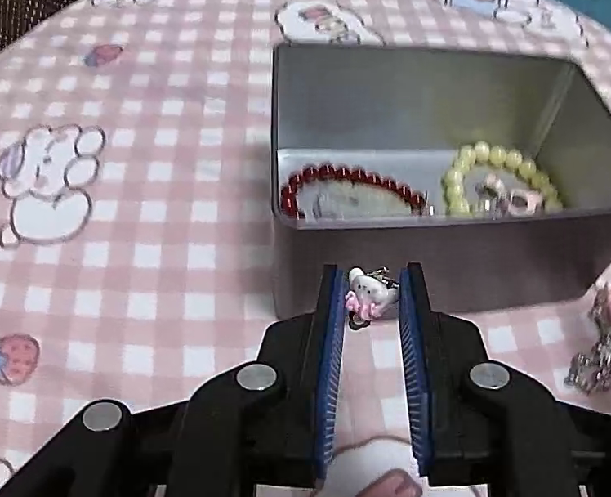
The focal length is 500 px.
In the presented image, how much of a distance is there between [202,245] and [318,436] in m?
0.152

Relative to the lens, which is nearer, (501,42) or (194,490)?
(194,490)

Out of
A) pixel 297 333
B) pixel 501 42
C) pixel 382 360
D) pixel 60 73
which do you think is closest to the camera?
pixel 297 333

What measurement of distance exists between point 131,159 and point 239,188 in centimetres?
6.0

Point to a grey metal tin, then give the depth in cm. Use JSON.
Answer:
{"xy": [606, 119], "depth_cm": 18.2}

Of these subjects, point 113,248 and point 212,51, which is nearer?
point 113,248

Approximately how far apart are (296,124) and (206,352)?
111mm

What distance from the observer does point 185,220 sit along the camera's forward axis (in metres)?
0.223

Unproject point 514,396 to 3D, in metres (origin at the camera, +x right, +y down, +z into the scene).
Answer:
(0.032, 0.025, 0.073)

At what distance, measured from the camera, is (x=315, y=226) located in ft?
0.470

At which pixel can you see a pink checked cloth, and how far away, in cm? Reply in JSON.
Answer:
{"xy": [126, 283], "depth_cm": 20.4}

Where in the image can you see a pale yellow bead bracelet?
[496, 160]

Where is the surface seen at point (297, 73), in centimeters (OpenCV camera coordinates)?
(-0.4, -7.3, 20.3)

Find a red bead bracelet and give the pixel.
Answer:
(352,176)

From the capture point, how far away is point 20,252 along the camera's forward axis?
0.679 ft

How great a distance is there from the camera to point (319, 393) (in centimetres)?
8.4

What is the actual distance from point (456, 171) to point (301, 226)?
12.3 cm

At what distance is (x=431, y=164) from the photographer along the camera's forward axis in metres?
0.247

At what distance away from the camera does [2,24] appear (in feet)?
2.082

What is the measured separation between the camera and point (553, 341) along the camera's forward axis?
0.195 meters

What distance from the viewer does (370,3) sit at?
337 millimetres
